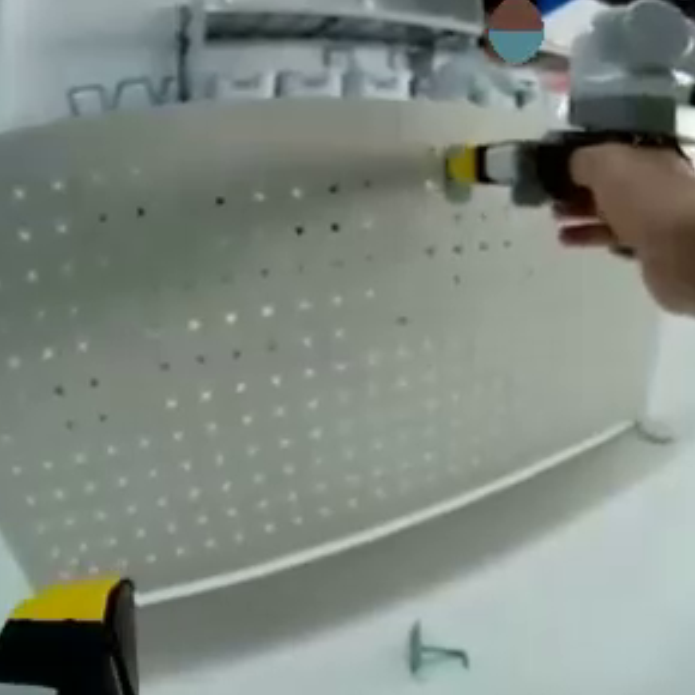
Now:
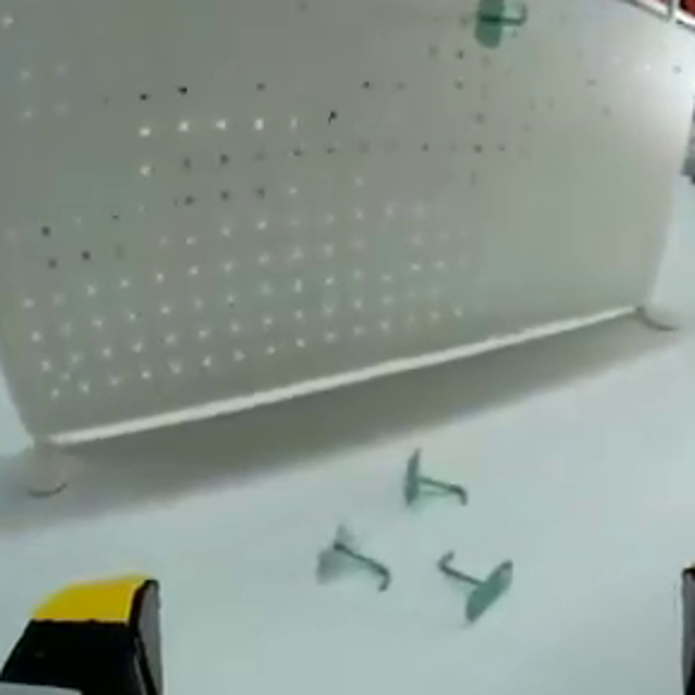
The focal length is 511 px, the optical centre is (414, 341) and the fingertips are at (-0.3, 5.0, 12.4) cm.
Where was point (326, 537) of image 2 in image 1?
out of view
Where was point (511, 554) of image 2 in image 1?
out of view
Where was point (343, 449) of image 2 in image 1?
[348, 621]
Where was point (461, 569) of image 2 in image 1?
out of view
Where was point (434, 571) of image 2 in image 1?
out of view
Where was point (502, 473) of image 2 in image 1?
[504, 631]
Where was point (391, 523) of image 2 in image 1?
[397, 693]
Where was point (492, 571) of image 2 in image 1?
out of view
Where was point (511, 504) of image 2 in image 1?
[514, 662]
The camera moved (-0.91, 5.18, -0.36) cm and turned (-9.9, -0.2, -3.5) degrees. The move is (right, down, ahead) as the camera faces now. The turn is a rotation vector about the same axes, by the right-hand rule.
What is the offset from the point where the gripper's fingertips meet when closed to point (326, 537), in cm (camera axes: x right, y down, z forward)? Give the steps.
In image 1: out of view, so can't triangulate
Depth by eye ≈ 30.3 cm
Right of the camera ≈ -5.6 cm
Down from the camera ≈ 12.4 cm
Offset = (right, down, depth) − fingertips = (-5.6, 12.4, 30.3) − (-0.3, 5.0, 12.4) = (-5.3, 7.4, 17.9) cm
Would closing now pinch that exact spot? no
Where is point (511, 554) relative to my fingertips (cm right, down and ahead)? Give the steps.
In image 1: out of view, so can't triangulate
Depth by eye ≈ 30.1 cm
Right of the camera ≈ 6.2 cm
Down from the camera ≈ 13.6 cm
Offset = (right, down, depth) − fingertips = (6.2, 13.6, 30.1) − (-0.3, 5.0, 12.4) = (6.5, 8.6, 17.7) cm
Would closing now pinch that exact spot? no
